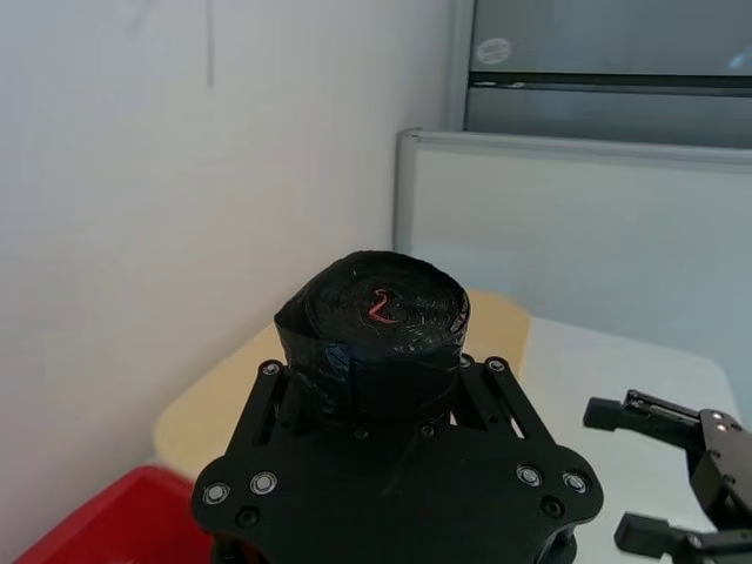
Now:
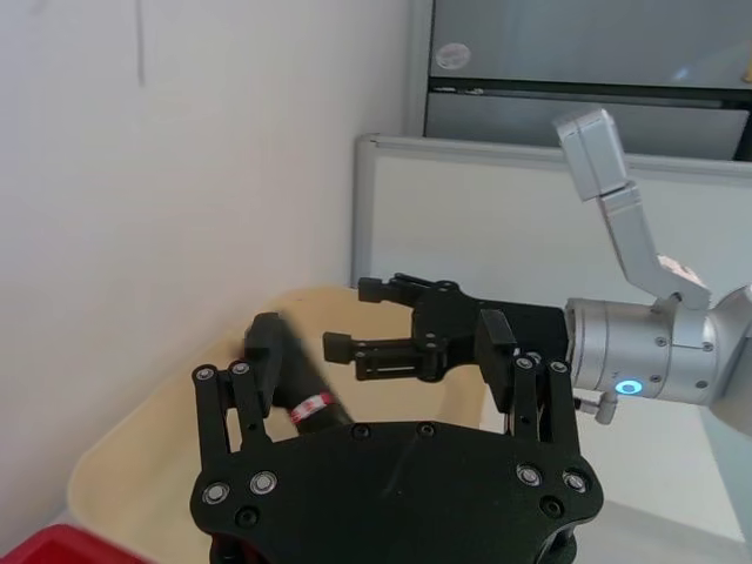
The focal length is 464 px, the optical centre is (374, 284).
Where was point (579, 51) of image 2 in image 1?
[622, 42]
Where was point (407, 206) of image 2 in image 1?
[446, 197]
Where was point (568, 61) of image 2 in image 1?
[610, 53]
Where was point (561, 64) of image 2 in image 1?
[603, 55]
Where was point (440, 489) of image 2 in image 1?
on the gripper
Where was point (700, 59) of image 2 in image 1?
out of view
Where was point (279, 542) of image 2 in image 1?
on the gripper
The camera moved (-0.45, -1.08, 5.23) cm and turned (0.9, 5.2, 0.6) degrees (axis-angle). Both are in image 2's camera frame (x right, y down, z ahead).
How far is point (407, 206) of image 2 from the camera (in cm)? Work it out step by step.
Match in image 1: (446, 197)
Lens distortion: small
Without the rotation = (446, 197) rotated by (-0.9, -5.2, -0.6) degrees = (402, 205)
Disparity in x = 402 - 407 = -5 px, too small to triangulate
Depth by eye ≈ 81.4 cm
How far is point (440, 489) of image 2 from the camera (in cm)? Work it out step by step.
Match in image 1: it moves with the camera, so can't triangulate
Depth by eye ≈ 10.5 cm
